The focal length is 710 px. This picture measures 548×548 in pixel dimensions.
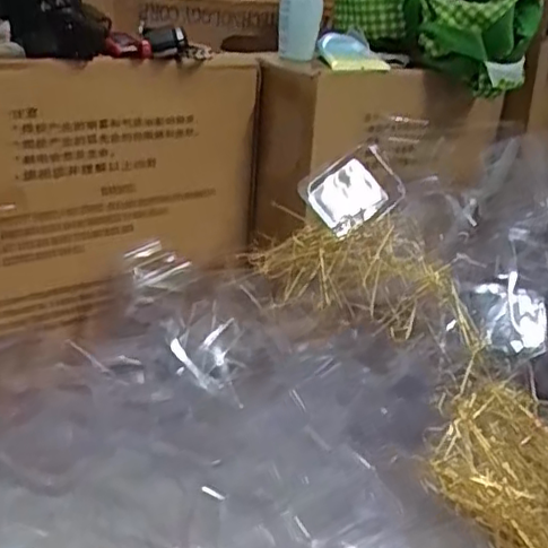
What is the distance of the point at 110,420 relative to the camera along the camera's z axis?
1.774ft

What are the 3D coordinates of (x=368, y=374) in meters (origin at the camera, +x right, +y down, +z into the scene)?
(0.076, 0.080, 0.565)

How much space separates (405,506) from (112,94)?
1.219ft

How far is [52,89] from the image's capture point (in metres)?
0.522

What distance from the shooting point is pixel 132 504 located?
48.6 centimetres

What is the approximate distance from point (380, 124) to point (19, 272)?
343 millimetres

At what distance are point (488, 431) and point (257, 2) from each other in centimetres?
57.5

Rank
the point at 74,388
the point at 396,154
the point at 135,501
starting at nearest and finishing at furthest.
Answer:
the point at 135,501 → the point at 74,388 → the point at 396,154

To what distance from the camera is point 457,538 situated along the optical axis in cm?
43.2

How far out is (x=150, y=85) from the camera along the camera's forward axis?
57.0cm

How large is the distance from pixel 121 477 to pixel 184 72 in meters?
0.326

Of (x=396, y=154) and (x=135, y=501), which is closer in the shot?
(x=135, y=501)

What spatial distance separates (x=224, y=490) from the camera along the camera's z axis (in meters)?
0.494

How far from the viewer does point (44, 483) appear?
49.3 centimetres

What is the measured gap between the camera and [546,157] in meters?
0.641

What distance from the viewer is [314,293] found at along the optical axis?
56.8 centimetres

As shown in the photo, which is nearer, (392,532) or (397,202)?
(392,532)

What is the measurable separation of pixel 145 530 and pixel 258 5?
23.78 inches

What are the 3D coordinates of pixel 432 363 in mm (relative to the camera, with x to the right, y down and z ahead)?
(124, 70, 551)

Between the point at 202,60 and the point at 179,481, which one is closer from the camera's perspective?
the point at 179,481

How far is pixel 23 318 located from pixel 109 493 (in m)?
0.172

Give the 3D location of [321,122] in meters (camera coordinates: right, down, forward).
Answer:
(0.041, -0.132, 0.610)

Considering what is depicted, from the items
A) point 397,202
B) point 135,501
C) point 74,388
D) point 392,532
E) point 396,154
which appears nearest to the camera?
point 392,532
